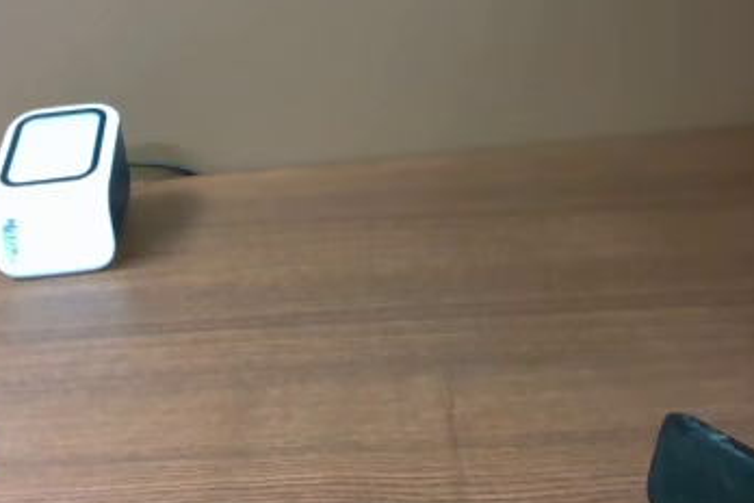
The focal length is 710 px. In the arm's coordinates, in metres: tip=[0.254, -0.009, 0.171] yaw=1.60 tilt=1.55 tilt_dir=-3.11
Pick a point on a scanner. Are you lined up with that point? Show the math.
Scanner: at (55, 191)
Where the gripper would land if lowered straight down: below the image
Error right in the image ≈ -0.191 m
Error up in the image ≈ 0.365 m
Image right, in the arm's axes = (cos(yaw), sin(yaw)) = (cos(1.60), sin(1.60)) = (-0.029, 1.000)
Image up, in the arm's axes = (-sin(yaw), cos(yaw)) = (-1.000, -0.029)
Move = error right × image right + error up × image up = -0.191 × (-0.029, 1.000) + 0.365 × (-1.000, -0.029) = (-0.359, -0.202) m
Target = tip + move = (0.254, -0.009) + (-0.359, -0.202) = (-0.105, -0.211) m
Length of the move = √((-0.359)² + (-0.202)²) = 0.412 m
Lined up (within 0.02 m)? 0.412 ≥ 0.02, so no
